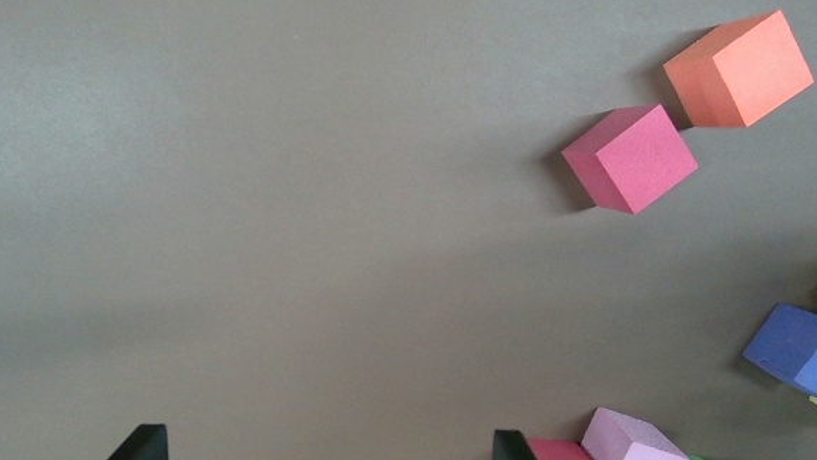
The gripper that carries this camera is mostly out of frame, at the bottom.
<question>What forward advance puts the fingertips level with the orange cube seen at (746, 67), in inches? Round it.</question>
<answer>Looks like 10 in.</answer>
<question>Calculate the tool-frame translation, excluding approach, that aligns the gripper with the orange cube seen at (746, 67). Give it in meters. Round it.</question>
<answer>The sideways and vertical offset from the gripper's axis to the orange cube seen at (746, 67) is 0.29 m to the right and 0.17 m up.</answer>
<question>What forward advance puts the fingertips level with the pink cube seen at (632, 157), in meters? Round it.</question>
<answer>Approx. 0.26 m.</answer>
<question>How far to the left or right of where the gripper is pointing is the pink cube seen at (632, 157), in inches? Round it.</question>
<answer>Maybe 8 in to the right.</answer>
